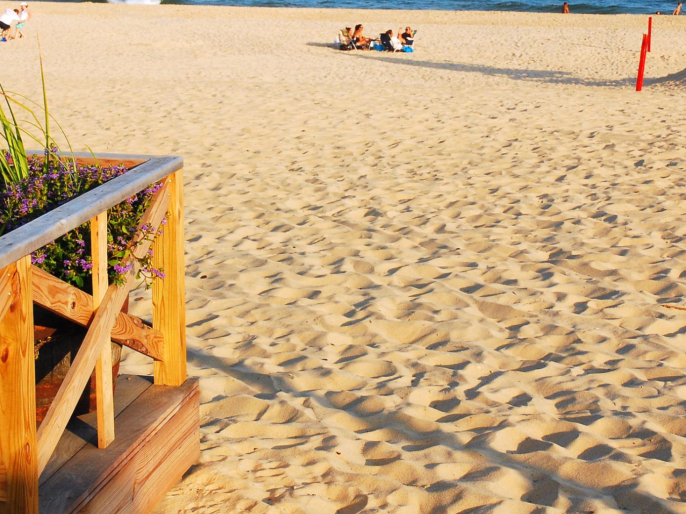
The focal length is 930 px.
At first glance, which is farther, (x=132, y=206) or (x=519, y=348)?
(x=519, y=348)

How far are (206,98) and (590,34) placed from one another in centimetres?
1341

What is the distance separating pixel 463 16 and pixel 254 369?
79.7 feet

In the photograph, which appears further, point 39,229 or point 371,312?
point 371,312

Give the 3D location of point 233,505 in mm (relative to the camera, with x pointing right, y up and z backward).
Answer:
(-379, -855, -3257)

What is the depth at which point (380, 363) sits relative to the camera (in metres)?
4.40

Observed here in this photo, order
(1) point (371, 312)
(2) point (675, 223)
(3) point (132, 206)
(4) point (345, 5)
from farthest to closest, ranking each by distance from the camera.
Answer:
(4) point (345, 5), (2) point (675, 223), (1) point (371, 312), (3) point (132, 206)

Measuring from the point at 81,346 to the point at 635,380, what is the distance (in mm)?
2517

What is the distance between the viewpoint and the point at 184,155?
28.3 feet

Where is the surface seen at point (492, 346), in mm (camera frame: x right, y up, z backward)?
(718, -430, -4521)

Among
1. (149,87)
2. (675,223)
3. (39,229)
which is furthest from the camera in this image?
(149,87)

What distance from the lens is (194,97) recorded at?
11772 millimetres

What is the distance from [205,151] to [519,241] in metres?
3.69

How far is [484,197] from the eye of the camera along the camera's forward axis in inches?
278

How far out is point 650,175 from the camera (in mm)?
7676

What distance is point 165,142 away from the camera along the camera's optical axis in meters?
9.06

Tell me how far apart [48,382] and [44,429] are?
47 centimetres

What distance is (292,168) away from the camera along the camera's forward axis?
8.00m

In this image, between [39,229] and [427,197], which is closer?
[39,229]

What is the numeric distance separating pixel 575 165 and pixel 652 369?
4027 mm

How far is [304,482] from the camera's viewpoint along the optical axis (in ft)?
11.2

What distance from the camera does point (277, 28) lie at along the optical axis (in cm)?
2273

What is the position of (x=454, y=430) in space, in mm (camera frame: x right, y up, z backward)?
(445, -688, -3760)
